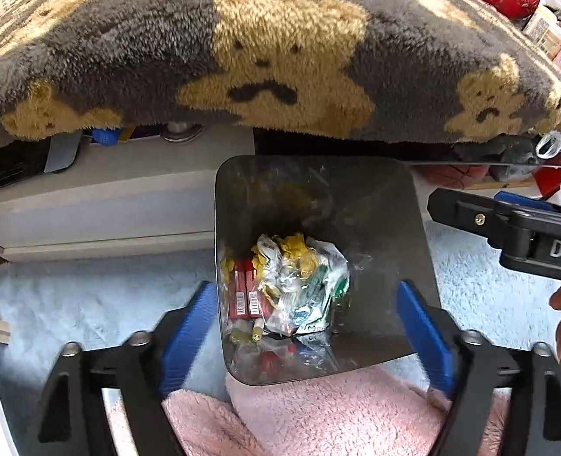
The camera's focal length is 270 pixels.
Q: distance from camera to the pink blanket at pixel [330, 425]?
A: around 21.1 cm
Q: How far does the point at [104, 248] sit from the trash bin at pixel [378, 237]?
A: around 43.0 cm
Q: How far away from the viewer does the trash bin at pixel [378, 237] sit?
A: around 32.2 cm
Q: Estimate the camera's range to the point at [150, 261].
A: around 42.3 cm
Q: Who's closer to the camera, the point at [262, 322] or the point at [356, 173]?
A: the point at [356, 173]
